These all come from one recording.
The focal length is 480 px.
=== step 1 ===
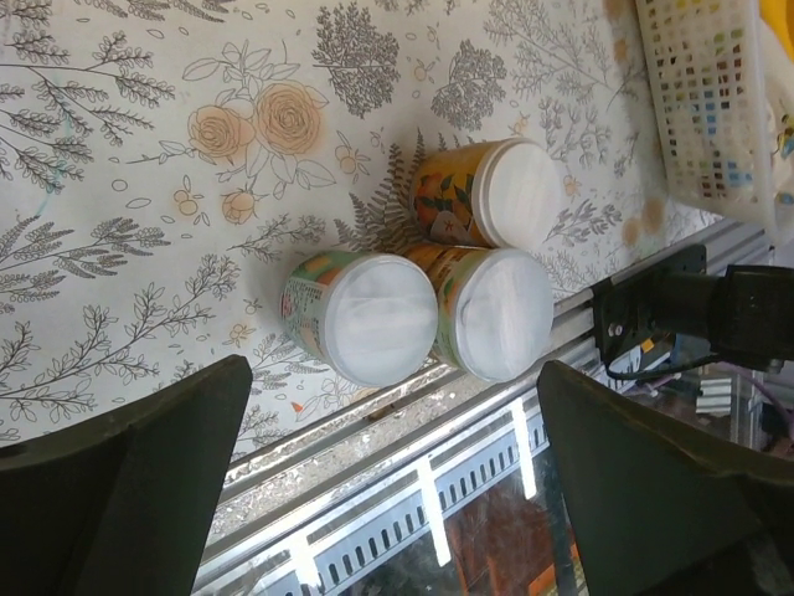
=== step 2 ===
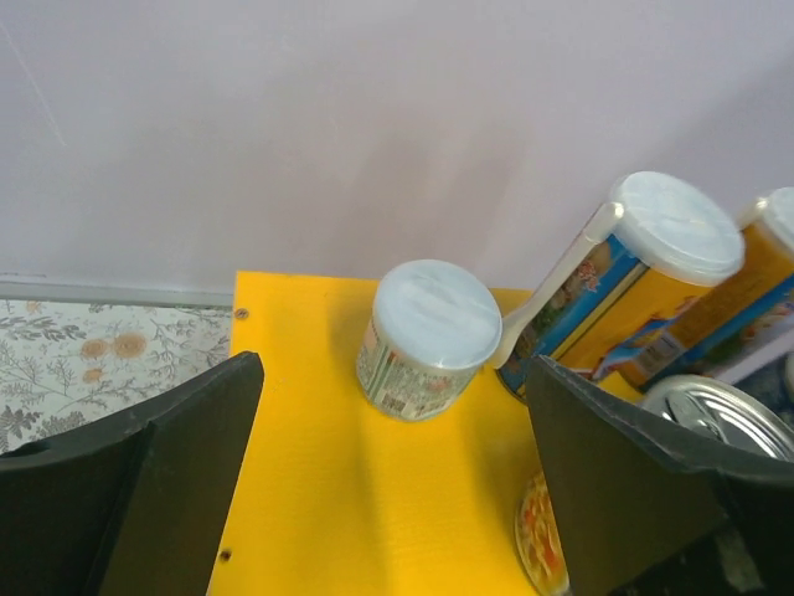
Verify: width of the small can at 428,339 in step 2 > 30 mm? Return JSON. {"answer": true}
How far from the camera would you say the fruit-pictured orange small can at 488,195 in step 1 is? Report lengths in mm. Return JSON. {"answer_mm": 265}
